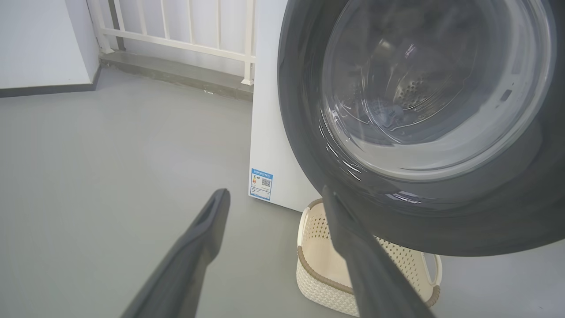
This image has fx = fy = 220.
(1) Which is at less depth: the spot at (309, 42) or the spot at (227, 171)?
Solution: The spot at (309, 42)
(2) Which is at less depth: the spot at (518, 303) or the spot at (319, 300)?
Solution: The spot at (319, 300)
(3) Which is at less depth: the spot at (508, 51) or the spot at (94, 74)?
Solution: The spot at (508, 51)
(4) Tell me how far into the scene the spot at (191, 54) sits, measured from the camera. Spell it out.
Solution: One thousand four hundred sixty millimetres
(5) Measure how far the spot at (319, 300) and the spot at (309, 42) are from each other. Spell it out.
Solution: Five hundred thirty-three millimetres
